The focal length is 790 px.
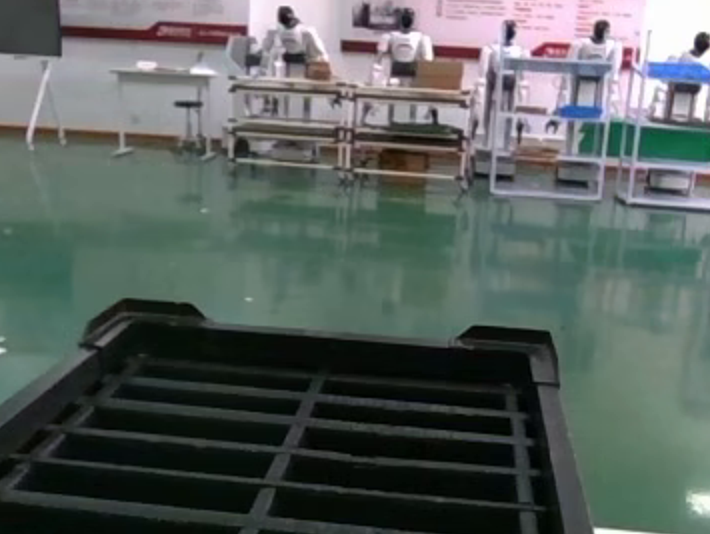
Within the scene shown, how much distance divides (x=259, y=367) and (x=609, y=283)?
12.655 feet

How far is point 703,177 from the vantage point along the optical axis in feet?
23.325

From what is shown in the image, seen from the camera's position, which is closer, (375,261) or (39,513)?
(39,513)

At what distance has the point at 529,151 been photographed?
7.147m

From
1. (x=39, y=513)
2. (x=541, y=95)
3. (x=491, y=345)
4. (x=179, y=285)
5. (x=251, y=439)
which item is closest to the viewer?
(x=39, y=513)

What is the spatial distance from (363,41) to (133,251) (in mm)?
4423

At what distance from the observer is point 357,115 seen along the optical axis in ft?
22.764

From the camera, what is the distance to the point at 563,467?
0.406m

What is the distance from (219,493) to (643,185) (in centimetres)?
718.9

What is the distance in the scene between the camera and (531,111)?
277.51 inches

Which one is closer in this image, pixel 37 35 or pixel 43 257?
pixel 43 257

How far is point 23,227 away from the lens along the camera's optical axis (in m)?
4.623

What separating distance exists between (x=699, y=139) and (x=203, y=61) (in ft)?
15.520

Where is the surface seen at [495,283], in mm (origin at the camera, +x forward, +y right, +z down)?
(4050, 726, 85)

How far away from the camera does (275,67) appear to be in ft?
24.223

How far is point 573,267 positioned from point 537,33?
402.1cm

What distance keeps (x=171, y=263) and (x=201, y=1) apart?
4.616 m

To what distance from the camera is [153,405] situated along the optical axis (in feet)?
1.695

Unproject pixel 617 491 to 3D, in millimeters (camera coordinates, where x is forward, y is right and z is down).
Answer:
(2071, 709, 607)

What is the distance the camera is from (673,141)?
667.7 centimetres

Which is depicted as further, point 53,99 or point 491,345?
point 53,99

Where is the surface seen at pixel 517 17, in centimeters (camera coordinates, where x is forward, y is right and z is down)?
(770.7, 158.7, -244.1)

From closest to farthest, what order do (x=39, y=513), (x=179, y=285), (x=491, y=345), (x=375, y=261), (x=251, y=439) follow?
(x=39, y=513), (x=251, y=439), (x=491, y=345), (x=179, y=285), (x=375, y=261)
